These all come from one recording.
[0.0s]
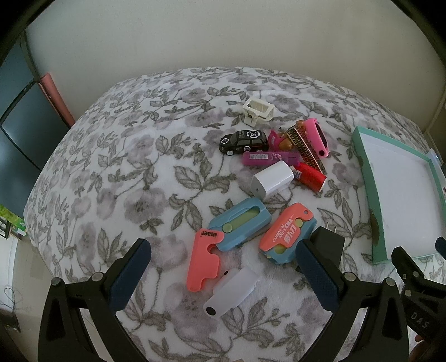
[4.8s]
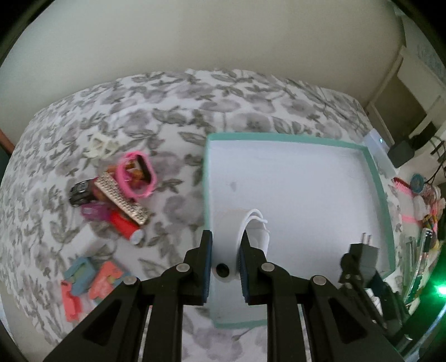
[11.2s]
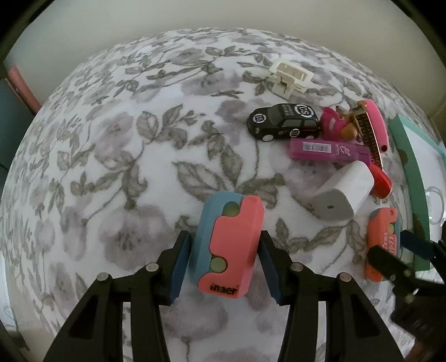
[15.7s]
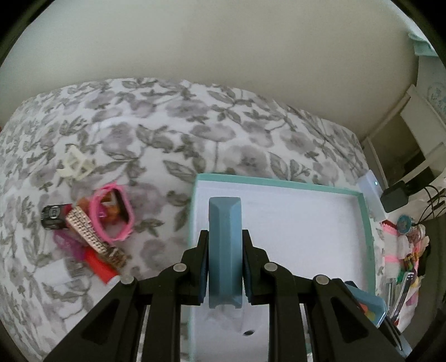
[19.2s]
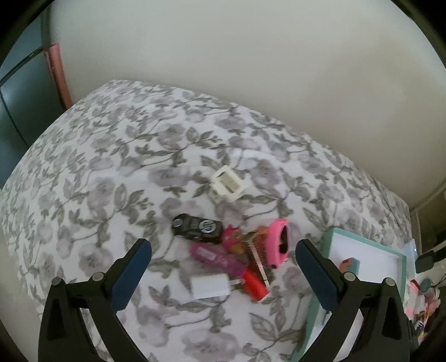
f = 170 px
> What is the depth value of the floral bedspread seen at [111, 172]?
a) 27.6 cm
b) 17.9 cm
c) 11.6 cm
a
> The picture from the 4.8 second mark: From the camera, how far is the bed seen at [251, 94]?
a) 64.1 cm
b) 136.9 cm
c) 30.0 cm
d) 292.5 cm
c
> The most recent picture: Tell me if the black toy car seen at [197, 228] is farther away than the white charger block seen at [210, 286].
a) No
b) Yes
b
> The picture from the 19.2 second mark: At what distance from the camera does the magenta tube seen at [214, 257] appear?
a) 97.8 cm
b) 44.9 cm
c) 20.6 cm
c
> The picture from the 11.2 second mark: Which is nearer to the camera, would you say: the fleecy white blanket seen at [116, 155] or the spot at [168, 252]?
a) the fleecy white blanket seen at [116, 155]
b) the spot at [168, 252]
b
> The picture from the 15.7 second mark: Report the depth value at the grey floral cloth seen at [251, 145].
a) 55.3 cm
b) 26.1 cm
b
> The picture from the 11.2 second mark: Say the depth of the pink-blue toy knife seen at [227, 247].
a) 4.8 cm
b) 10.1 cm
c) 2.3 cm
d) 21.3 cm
b
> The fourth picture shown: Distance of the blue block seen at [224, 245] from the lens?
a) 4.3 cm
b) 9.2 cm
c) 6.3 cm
b
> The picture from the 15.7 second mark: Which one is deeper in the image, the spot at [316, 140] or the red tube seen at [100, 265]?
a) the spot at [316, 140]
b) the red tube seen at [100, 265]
a
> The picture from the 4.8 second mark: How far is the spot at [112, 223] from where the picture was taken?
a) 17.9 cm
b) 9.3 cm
a
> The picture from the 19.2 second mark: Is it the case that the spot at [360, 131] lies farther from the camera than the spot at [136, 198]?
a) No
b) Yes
b
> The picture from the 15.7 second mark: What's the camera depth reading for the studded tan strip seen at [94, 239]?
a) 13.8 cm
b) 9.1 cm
a
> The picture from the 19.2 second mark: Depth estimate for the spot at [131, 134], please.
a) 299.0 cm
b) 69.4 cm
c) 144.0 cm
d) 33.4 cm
d
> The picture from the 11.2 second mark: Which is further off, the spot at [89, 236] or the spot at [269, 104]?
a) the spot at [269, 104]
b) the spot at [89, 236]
a
